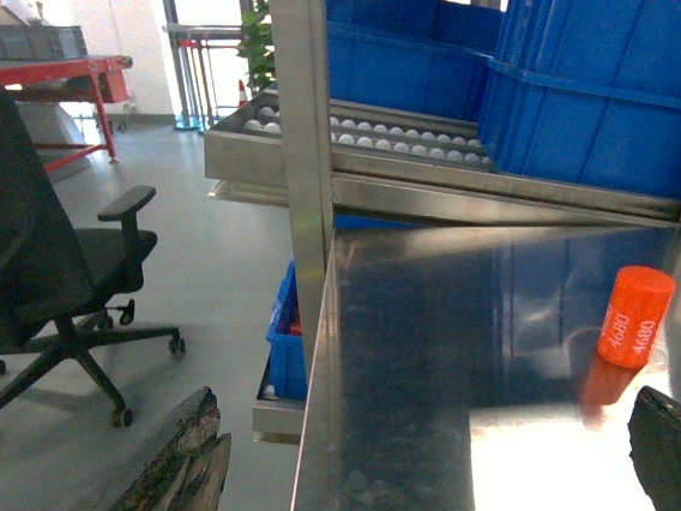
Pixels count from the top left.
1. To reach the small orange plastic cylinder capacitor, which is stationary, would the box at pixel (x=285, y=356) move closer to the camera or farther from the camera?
closer
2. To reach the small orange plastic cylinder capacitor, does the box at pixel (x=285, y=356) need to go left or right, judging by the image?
right
